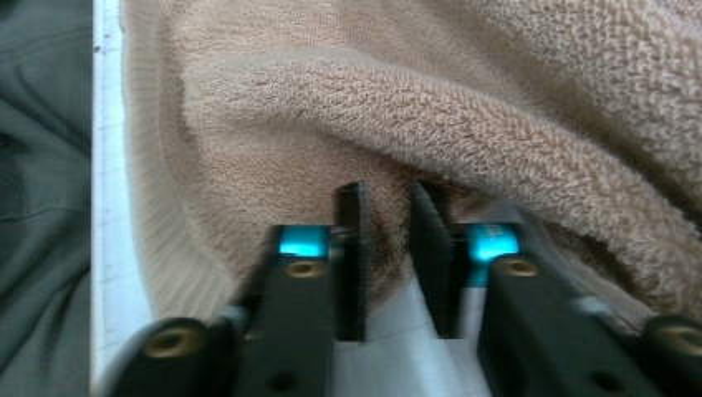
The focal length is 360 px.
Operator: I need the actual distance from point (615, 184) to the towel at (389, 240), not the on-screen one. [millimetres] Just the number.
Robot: 63
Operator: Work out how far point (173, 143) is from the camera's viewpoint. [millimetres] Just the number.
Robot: 132
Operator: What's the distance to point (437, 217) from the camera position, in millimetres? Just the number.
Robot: 89
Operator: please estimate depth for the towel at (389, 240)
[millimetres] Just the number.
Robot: 116
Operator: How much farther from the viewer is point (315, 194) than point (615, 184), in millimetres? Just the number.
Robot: 35
